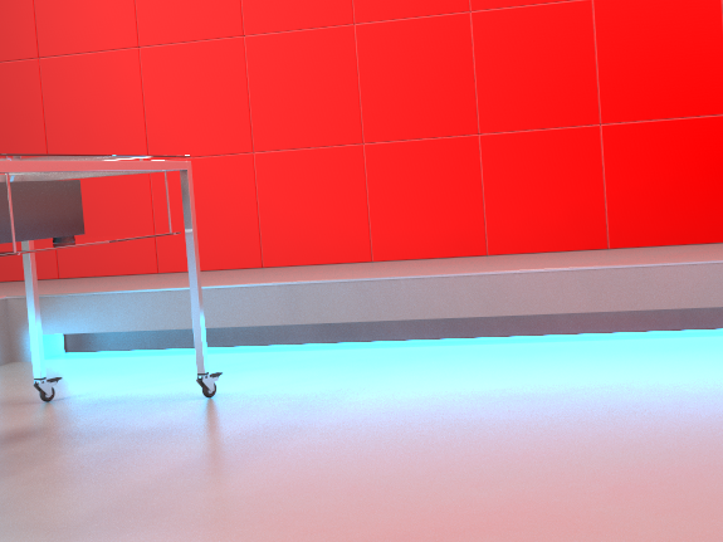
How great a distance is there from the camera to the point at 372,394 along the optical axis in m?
3.08

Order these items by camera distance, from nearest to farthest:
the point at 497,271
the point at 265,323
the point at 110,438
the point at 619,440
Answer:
the point at 619,440
the point at 110,438
the point at 497,271
the point at 265,323

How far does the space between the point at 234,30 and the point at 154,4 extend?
15.7 inches

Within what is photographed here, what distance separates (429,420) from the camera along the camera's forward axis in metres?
2.67

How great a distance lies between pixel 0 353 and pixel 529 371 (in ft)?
7.04

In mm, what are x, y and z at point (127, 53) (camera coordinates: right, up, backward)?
(-1024, 960, -5014)

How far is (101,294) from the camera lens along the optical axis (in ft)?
13.9

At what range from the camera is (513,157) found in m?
4.49

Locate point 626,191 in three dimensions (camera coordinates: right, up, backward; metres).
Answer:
(1.05, 0.31, -4.36)

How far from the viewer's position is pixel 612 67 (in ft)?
14.2

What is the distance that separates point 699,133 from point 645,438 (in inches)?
88.7

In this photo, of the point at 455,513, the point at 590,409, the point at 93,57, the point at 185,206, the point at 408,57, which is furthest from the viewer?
the point at 93,57

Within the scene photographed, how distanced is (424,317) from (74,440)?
55.0 inches

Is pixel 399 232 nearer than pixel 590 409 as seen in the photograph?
No

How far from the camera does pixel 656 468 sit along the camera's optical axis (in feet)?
6.77

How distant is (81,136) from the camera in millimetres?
5125

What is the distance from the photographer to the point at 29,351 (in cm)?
437

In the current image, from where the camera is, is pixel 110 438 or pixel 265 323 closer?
pixel 110 438

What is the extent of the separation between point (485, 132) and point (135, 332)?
1598 millimetres

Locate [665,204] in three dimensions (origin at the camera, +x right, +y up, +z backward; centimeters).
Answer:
(120, 26, -431)

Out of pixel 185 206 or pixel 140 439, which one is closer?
pixel 140 439

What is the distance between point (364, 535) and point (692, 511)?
1.76 feet

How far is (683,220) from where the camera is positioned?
4293 mm
